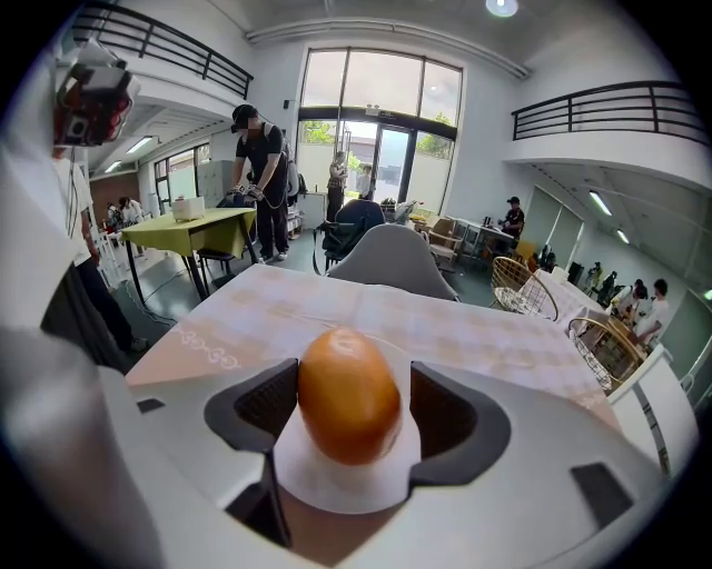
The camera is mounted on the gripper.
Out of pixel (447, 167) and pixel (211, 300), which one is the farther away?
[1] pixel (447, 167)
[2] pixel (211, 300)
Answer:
1
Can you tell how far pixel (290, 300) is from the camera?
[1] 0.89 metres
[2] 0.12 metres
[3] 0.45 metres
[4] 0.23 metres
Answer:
4
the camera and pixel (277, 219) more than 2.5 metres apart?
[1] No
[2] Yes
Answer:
1
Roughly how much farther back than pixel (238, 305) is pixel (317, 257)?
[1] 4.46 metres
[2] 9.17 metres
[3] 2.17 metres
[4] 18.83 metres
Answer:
3
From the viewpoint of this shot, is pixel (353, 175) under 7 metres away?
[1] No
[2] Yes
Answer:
2
